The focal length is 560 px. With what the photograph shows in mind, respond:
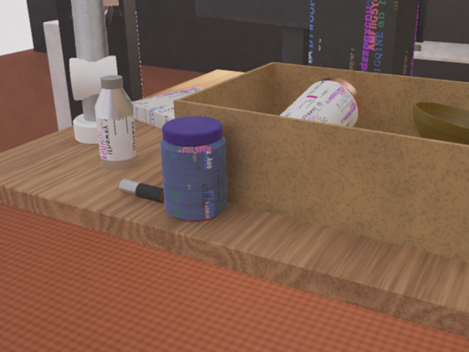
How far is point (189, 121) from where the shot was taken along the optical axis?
65.2 cm

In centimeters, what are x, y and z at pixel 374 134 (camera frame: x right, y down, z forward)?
(14.2, -4.2, 57.0)

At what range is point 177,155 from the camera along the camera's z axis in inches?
24.36

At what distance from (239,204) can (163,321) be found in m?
1.037

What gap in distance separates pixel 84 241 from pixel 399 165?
1.688 meters

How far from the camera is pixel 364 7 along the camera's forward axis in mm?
861

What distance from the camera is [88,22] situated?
2.881ft

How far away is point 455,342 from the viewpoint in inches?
60.14

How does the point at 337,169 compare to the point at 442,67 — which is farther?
the point at 442,67

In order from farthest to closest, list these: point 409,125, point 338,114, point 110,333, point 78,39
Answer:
point 110,333 → point 78,39 → point 409,125 → point 338,114

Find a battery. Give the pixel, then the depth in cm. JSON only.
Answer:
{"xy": [142, 191], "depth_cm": 70.5}

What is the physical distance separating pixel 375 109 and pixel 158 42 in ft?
13.686

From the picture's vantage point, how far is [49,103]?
3837 mm

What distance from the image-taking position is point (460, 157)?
20.96 inches

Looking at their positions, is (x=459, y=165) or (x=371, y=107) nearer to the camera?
(x=459, y=165)

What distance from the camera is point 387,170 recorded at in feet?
1.890

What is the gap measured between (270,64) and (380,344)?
3.165 ft

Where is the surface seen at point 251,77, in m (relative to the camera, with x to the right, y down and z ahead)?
(0.026, -0.147, 0.837)
